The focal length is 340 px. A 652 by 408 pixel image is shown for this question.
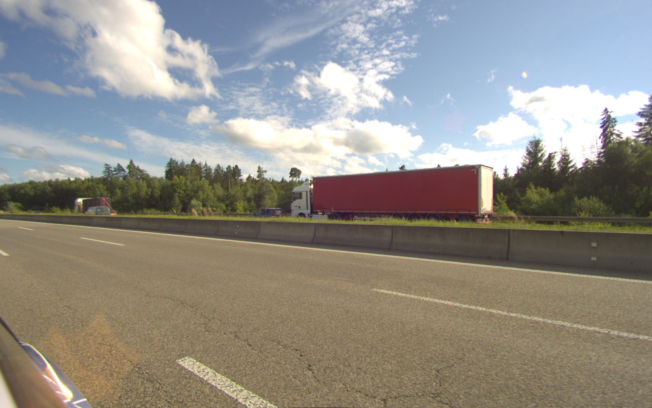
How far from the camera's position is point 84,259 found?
1006 cm

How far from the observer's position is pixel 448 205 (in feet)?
70.2

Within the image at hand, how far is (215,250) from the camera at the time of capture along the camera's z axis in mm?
11871

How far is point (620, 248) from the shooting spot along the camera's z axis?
752cm

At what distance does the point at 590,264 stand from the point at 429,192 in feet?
48.3

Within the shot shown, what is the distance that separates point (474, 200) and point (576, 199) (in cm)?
3710

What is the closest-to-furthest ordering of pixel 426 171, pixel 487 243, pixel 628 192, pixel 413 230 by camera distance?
pixel 487 243 → pixel 413 230 → pixel 426 171 → pixel 628 192

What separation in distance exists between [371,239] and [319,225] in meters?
2.50

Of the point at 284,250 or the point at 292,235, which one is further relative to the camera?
the point at 292,235

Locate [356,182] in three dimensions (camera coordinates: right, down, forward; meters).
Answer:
(2.74, -1.48, 25.98)

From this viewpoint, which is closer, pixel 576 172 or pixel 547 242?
pixel 547 242

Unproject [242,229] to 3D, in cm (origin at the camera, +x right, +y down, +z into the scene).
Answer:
(-384, 129, 1668)

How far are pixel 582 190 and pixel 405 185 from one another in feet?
147

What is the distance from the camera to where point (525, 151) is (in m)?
70.6

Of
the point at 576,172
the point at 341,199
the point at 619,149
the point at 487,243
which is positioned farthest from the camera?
the point at 576,172

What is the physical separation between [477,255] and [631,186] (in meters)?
62.3

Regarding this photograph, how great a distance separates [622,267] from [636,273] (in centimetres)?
50

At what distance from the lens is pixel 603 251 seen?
7.71 meters

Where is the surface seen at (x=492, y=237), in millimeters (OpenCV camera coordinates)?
(4686, 912, 9252)

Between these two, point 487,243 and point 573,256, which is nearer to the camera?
point 573,256

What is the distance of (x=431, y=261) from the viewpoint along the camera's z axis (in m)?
8.86

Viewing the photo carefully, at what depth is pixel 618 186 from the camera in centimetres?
5025

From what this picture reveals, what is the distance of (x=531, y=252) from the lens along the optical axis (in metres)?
8.59
